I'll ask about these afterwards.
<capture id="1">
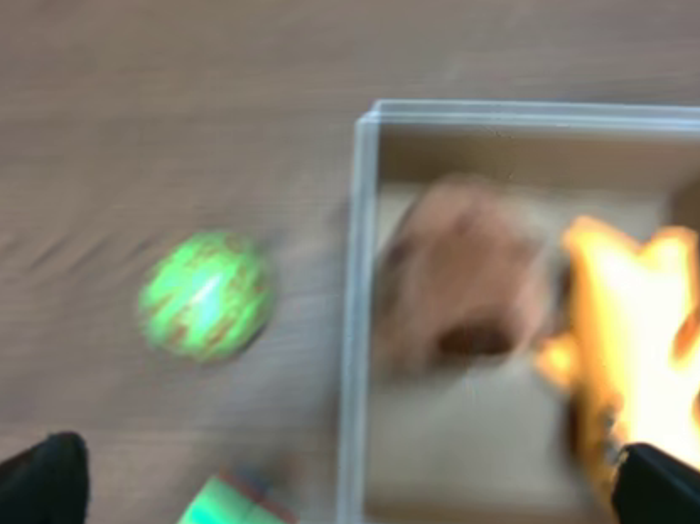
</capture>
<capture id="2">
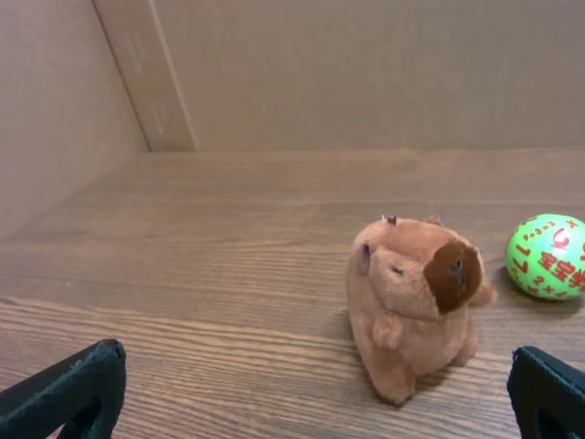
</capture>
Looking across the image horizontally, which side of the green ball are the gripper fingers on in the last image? Left
